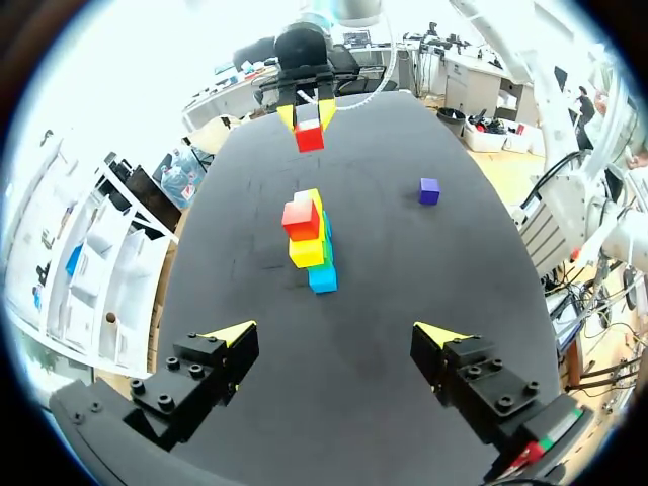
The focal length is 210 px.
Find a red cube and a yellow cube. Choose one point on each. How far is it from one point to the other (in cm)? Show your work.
Red cube: at (300, 222), depth ≈ 19.9 cm
Yellow cube: at (307, 253), depth ≈ 21.5 cm
Gap across the image ≈ 3.0 cm
Depth gap = 21.5 - 19.9 = 1.6 cm
Straight-line distance = sqrt(gap across the image^2 + depth gap^2) = sqrt(3.0^2 + 1.6^2) = 3.4 cm
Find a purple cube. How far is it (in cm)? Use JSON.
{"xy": [430, 189], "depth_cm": 30.3}
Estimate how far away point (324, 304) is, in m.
0.277
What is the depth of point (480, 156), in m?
1.432
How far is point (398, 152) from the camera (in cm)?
40.8
